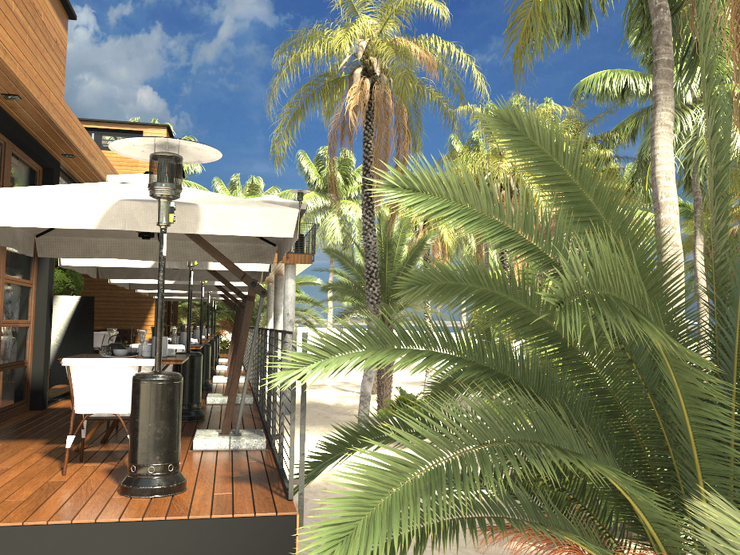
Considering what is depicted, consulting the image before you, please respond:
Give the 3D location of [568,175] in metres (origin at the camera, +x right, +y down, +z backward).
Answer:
(1.29, -0.66, -4.57)

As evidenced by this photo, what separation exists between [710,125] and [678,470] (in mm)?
2053

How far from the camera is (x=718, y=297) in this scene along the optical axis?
3945mm

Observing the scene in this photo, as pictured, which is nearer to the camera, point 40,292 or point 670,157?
point 40,292

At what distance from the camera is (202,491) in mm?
4383

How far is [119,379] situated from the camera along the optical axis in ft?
16.0

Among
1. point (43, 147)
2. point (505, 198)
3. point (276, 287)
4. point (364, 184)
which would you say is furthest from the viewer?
point (276, 287)

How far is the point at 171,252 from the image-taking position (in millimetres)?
7262

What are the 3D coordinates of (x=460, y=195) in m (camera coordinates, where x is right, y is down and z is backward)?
(0.48, -0.43, -3.72)

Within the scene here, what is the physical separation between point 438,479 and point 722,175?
2.51m

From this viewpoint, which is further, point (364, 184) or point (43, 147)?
point (364, 184)

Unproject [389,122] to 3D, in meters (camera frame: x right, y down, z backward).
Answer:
(0.52, -4.15, -18.85)

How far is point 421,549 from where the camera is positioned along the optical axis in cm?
329

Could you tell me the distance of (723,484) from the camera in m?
3.91

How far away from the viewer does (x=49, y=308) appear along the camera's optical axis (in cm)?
843

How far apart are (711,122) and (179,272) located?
27.1 ft

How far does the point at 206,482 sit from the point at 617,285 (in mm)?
3068

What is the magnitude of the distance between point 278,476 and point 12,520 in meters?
1.69

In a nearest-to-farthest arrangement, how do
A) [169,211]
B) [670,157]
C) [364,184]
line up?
[169,211] < [670,157] < [364,184]

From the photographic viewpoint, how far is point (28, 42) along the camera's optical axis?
23.6 ft

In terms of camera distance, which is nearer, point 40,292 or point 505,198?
point 505,198

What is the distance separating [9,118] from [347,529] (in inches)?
230

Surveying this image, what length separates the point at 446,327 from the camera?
168 inches
